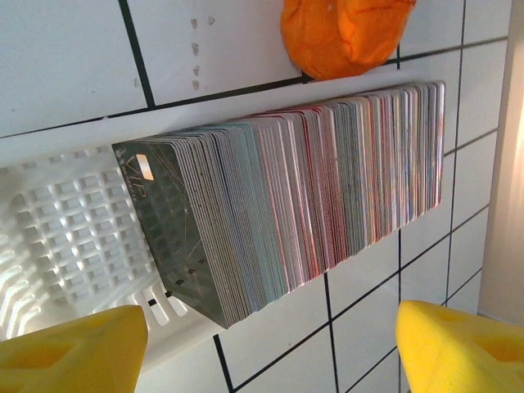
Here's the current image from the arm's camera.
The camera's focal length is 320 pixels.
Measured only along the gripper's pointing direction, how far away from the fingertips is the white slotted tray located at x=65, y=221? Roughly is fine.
6 cm
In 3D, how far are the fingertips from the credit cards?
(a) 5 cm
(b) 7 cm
b
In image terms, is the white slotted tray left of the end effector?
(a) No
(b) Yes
b
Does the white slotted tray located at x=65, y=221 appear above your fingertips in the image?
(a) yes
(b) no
a
